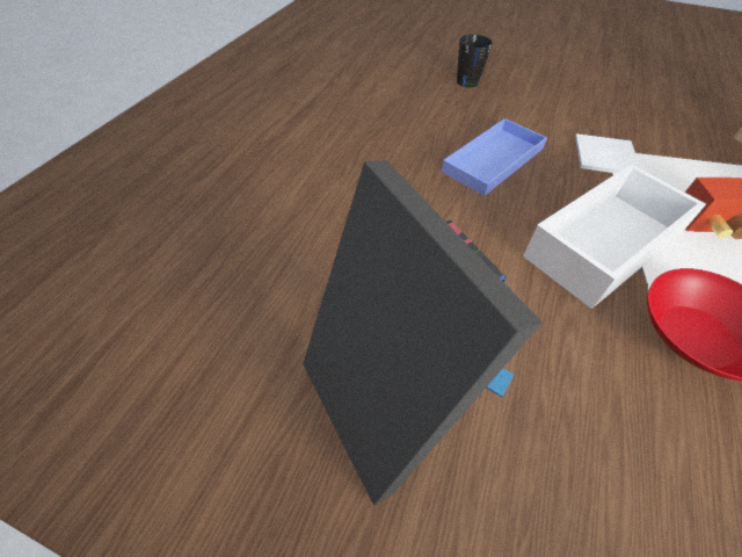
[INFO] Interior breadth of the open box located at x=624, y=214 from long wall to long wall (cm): 7.9
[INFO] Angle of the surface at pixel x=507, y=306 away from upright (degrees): 73
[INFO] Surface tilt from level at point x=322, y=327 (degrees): 73
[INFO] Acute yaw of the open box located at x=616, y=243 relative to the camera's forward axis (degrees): 51
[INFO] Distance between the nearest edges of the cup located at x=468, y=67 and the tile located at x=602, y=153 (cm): 19.8
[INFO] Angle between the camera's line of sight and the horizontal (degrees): 51
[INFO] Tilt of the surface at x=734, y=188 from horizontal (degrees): 0
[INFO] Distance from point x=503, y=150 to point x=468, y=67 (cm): 19.1
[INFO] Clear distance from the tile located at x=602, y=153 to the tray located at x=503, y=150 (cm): 4.9
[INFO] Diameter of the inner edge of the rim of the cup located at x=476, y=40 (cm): 5.2
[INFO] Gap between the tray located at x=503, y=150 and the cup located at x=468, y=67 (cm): 13.2
